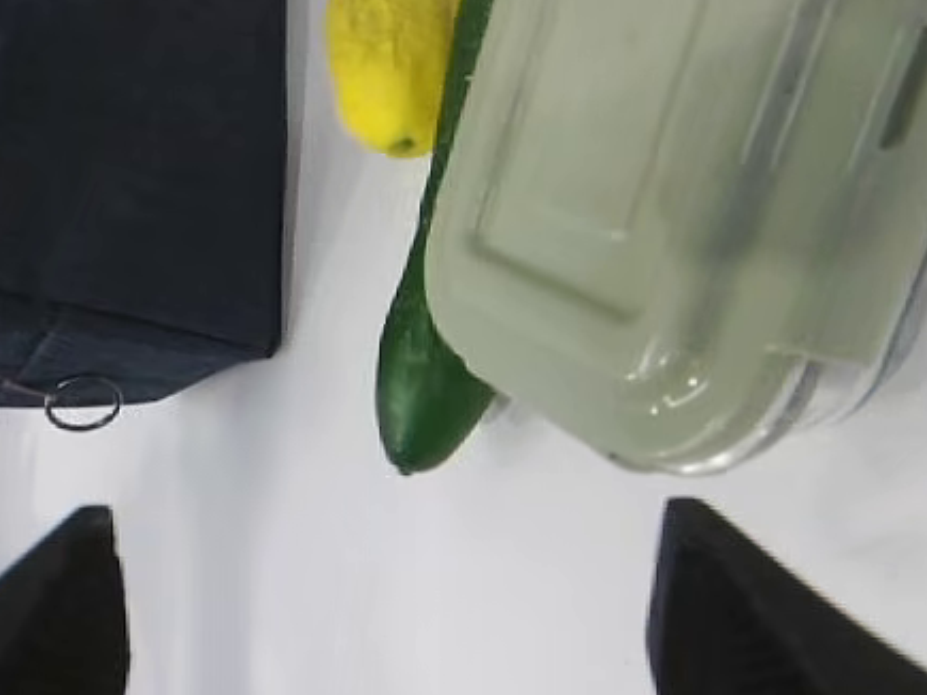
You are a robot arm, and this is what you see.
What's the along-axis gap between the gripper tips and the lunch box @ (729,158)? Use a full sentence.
Moving straight along its axis, the tool tip reaches the level of the lunch box @ (729,158) after 2.5 inches.
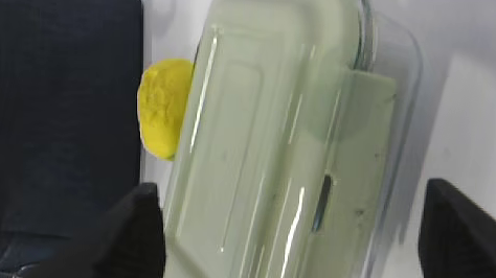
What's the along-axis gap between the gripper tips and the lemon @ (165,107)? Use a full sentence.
Moving straight along its axis, the tool tip reaches the level of the lemon @ (165,107) after 7.2 inches.
